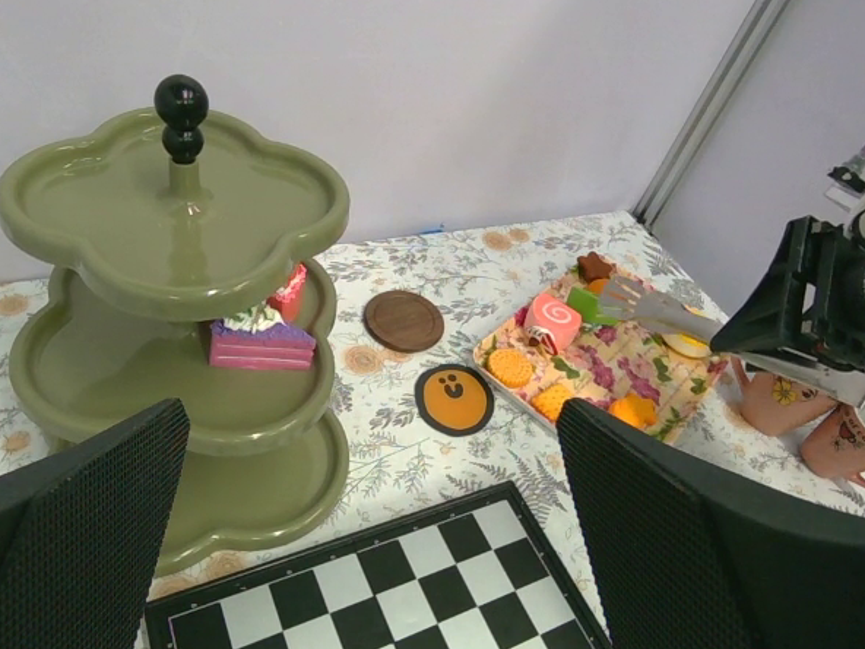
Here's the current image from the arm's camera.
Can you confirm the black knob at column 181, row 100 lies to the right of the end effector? No
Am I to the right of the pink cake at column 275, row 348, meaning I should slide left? Yes
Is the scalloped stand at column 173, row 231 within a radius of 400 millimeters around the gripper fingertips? Yes
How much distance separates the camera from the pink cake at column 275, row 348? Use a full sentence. From the lens, the pink cake at column 275, row 348 is about 437 millimeters away.
